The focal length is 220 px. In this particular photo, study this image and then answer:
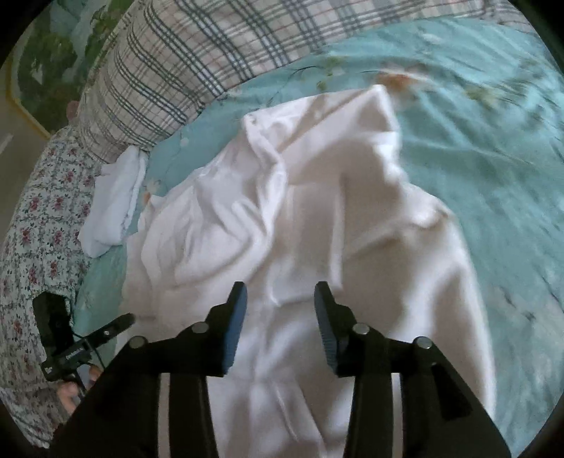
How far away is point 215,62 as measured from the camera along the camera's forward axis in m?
0.34

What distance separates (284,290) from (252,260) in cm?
4.4

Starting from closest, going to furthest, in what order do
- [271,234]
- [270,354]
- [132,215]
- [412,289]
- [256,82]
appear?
[412,289] → [270,354] → [271,234] → [256,82] → [132,215]

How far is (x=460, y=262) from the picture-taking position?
9.7cm

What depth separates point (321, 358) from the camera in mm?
136

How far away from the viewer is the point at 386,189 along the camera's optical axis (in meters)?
0.14

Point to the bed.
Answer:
[494, 169]

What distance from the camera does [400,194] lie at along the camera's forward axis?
13.1 cm

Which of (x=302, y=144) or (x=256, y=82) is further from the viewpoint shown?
(x=256, y=82)

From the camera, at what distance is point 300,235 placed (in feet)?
0.62

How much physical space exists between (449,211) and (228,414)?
0.24 meters

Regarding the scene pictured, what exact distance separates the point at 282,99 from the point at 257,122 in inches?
3.81

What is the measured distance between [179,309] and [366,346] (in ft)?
0.63

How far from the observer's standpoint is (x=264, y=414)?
12.8 centimetres

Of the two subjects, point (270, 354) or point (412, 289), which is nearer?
point (412, 289)

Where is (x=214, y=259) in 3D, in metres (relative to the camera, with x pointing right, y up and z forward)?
(-0.064, -0.026, 0.205)

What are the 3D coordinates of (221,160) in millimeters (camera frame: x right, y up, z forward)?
(-84, 104, 297)

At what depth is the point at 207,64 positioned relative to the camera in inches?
13.36
